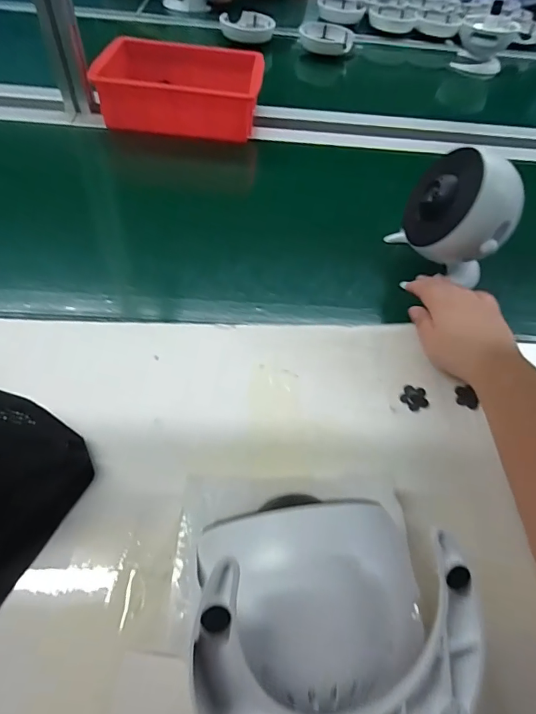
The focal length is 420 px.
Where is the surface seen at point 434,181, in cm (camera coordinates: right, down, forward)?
(17.4, -18.4, 43.5)

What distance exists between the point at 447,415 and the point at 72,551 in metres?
0.318

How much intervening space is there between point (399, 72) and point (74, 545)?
3.949ft

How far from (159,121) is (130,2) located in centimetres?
88.5

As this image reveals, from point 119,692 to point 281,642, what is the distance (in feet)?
0.433

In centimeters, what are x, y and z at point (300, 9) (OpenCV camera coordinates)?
(9.4, -100.5, 120.1)

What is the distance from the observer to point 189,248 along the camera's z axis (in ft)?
2.836

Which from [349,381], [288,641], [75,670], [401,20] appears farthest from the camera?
[401,20]

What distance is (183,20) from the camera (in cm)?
102.4

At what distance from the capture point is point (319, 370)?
39.0cm

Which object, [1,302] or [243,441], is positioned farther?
[1,302]

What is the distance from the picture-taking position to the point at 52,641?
256 millimetres

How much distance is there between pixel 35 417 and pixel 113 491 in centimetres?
8.1

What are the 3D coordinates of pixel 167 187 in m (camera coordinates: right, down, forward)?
(-0.190, -0.321, 0.785)

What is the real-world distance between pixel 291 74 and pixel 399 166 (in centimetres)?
38.8

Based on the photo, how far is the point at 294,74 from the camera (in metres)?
0.928

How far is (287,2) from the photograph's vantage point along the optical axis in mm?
1165

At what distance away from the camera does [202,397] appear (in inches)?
14.53

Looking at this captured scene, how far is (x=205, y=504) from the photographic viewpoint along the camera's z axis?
27.6 centimetres

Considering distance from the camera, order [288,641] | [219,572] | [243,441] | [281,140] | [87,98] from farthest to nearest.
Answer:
1. [281,140]
2. [87,98]
3. [243,441]
4. [288,641]
5. [219,572]

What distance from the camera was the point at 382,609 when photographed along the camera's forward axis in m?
0.190

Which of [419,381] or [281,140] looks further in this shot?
[281,140]

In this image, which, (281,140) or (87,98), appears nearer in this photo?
(87,98)
